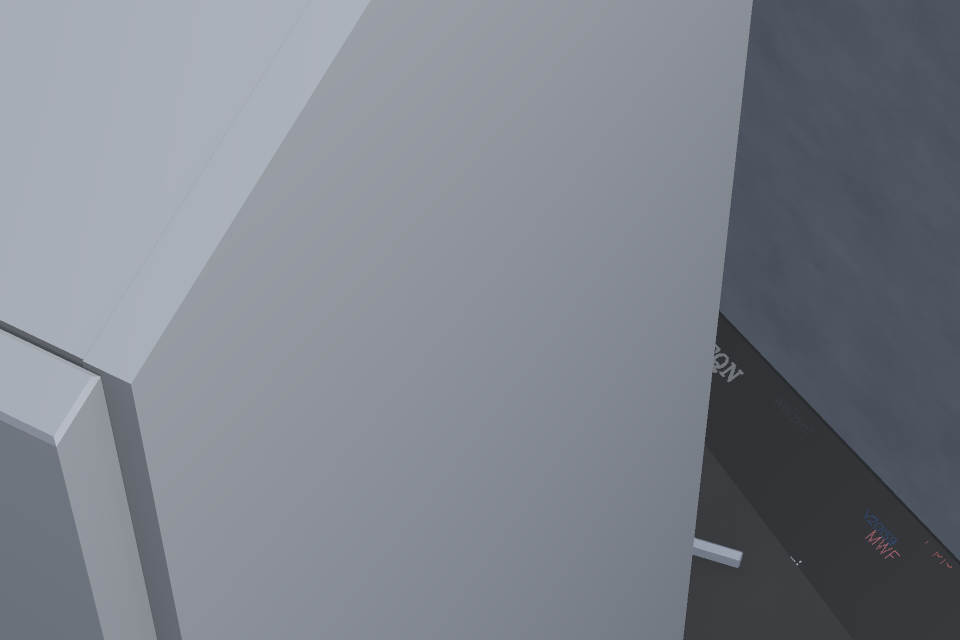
distance camera to point (819,614): 139 cm
depth to point (706,506): 141 cm
point (706,506) to point (748,81) dist: 67 cm
point (458,12) range from camera: 69 cm
point (341,103) distance from viewpoint: 65 cm
estimated 3D distance, point (341,103) to point (819,614): 76 cm
